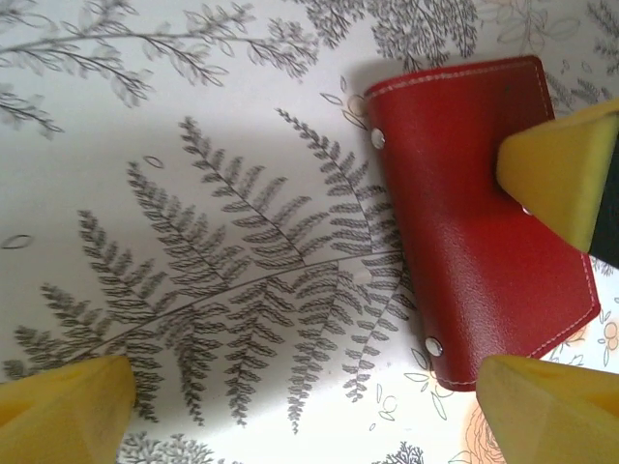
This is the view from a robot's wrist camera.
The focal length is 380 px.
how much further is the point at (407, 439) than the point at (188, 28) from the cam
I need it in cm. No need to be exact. about 3 cm
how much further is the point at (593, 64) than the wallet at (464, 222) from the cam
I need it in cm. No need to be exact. about 5 cm
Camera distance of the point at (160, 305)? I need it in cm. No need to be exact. about 11 cm
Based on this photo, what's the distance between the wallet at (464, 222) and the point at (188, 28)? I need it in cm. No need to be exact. about 10 cm
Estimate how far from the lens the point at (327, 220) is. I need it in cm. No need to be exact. about 12 cm
